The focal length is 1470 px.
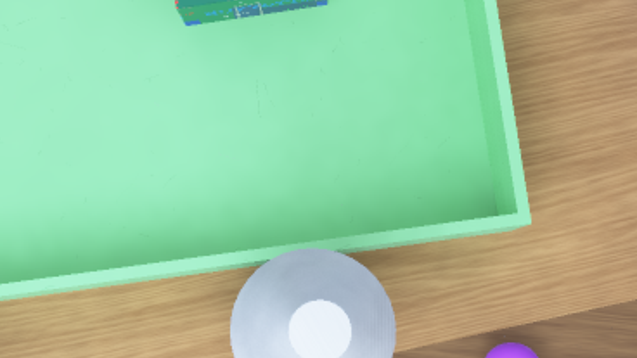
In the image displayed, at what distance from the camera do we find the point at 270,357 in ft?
2.459

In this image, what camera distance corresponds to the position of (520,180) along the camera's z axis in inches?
37.69

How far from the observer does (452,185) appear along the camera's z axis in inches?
40.46

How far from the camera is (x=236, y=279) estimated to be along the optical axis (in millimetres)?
1017

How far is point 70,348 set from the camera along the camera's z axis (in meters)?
1.007

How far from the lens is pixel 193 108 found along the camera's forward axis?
3.361 feet
